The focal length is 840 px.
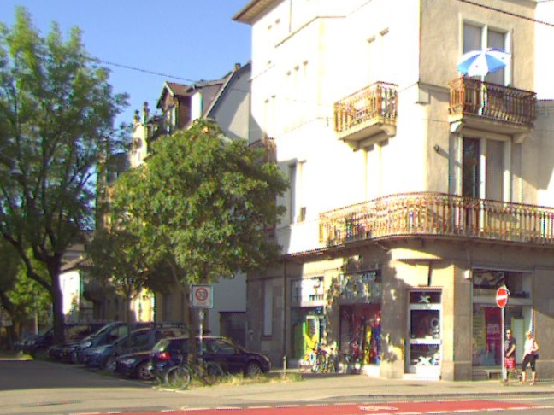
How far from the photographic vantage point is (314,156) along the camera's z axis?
3140 cm

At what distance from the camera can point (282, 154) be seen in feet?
112

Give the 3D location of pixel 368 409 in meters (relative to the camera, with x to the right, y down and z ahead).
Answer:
(1.77, 3.79, 16.13)

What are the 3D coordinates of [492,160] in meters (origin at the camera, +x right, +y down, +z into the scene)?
(7.28, -1.59, 28.11)

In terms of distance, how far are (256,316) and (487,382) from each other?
602 inches

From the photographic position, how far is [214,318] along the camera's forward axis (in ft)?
139

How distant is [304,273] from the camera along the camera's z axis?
33.4 metres

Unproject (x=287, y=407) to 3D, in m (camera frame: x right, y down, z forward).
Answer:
(0.21, 3.82, 16.65)

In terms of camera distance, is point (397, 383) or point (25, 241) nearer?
point (397, 383)

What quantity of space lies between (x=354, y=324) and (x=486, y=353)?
5026 mm

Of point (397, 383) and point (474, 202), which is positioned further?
point (474, 202)

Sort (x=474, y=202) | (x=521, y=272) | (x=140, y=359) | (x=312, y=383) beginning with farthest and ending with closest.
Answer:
(x=140, y=359) > (x=521, y=272) > (x=474, y=202) > (x=312, y=383)

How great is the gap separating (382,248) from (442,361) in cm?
417

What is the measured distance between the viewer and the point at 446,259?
26.8 meters

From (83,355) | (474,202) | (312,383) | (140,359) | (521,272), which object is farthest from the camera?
(83,355)

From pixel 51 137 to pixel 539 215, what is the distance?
26.1 m

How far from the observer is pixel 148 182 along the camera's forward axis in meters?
26.0

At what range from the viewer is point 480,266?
33.6 m

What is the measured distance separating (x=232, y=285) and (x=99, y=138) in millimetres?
9577

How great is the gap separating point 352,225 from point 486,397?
11115mm

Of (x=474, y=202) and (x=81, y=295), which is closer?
(x=474, y=202)

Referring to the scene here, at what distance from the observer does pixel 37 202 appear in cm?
4532

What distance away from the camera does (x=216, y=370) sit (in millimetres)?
25425
